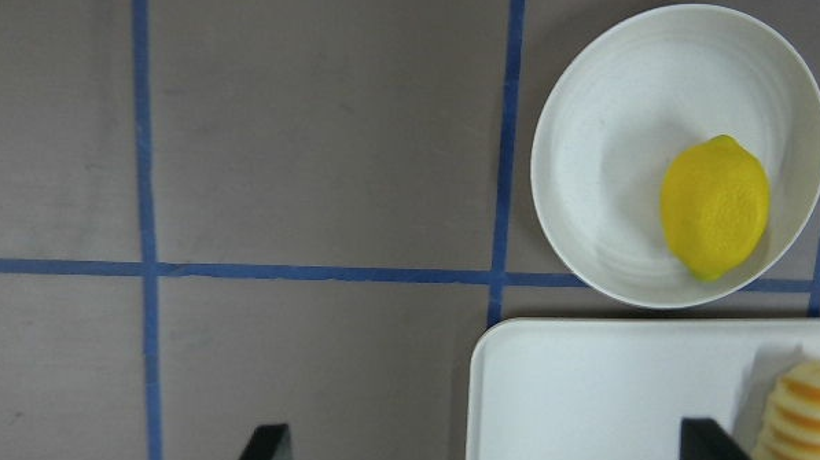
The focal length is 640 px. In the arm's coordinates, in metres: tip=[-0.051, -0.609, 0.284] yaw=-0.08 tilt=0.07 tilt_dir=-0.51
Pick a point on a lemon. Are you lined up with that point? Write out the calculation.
Lemon: at (716, 188)
Going straight down, the gripper lands at: (425, 233)
Error right in the image ≈ 0.175 m
Error up in the image ≈ 0.031 m
Image right, in the arm's axes = (cos(yaw), sin(yaw)) = (cos(-0.08), sin(-0.08)) = (0.997, -0.080)
Image up, in the arm's axes = (-sin(yaw), cos(yaw)) = (0.080, 0.997)
Move = error right × image right + error up × image up = 0.175 × (0.997, -0.080) + 0.031 × (0.080, 0.997) = (0.177, 0.017) m
Target = tip + move = (-0.051, -0.609) + (0.177, 0.017) = (0.126, -0.592) m
Distance to move = √(0.177² + 0.017²) = 0.178 m
Lined up (within 0.02 m)? 0.178 ≥ 0.02, so no
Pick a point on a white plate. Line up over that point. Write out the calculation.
White plate: at (676, 76)
Going straight down, the gripper lands at: (425, 233)
Error right in the image ≈ 0.168 m
Error up in the image ≈ 0.101 m
Image right, in the arm's axes = (cos(yaw), sin(yaw)) = (cos(-0.08), sin(-0.08)) = (0.997, -0.080)
Image up, in the arm's axes = (-sin(yaw), cos(yaw)) = (0.080, 0.997)
Move = error right × image right + error up × image up = 0.168 × (0.997, -0.080) + 0.101 × (0.080, 0.997) = (0.176, 0.087) m
Target = tip + move = (-0.051, -0.609) + (0.176, 0.087) = (0.125, -0.522) m
Distance to move = √(0.176² + 0.087²) = 0.196 m
Lined up before moving (within 0.02 m)? 0.196 ≥ 0.02, so no
